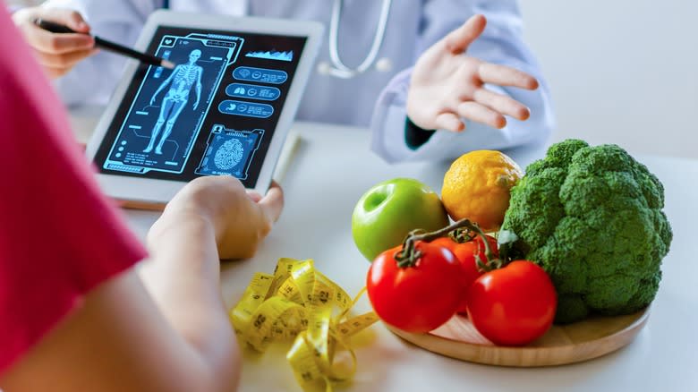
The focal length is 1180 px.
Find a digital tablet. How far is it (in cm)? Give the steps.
Pixel: (203, 104)
Edges: (97, 177), (319, 23)
Span in the image = √((319 − 97)² + (177 − 23)²) = 270 px
Actual span ≈ 26.4 cm
Depth = focal length × actual span / span in the image = 1180 × 26.4 / 270 = 115.4 cm
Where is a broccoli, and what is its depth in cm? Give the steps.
Pixel: (591, 227)
Edges: (554, 145), (631, 311)
Span in the image = √((631 − 554)² + (311 − 145)²) = 183 px
Actual span ≈ 13.9 cm
Depth = focal length × actual span / span in the image = 1180 × 13.9 / 183 = 89.6 cm
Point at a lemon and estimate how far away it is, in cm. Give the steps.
Pixel: (480, 187)
Edges: (458, 219), (503, 154)
Span in the image = √((503 − 458)² + (219 − 154)²) = 79 px
Actual span ≈ 6.6 cm
Depth = focal length × actual span / span in the image = 1180 × 6.6 / 79 = 98.6 cm
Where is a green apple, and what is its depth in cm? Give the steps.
Pixel: (395, 215)
Edges: (352, 234), (438, 195)
Span in the image = √((438 − 352)² + (234 − 195)²) = 94 px
Actual span ≈ 7.9 cm
Depth = focal length × actual span / span in the image = 1180 × 7.9 / 94 = 99.2 cm
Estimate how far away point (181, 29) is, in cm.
123.5
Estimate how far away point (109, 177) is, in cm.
111.7
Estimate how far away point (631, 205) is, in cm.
88.3
